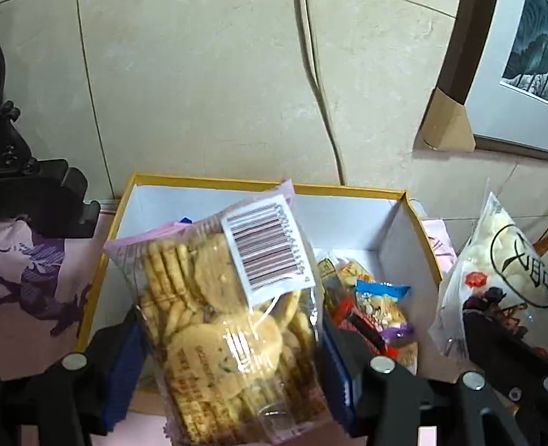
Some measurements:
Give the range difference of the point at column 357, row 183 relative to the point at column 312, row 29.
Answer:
8.3 inches
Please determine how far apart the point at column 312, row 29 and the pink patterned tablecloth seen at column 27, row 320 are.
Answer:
19.0 inches
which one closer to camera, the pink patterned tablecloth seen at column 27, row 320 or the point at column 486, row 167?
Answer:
the pink patterned tablecloth seen at column 27, row 320
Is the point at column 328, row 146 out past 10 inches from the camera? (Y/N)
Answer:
Y
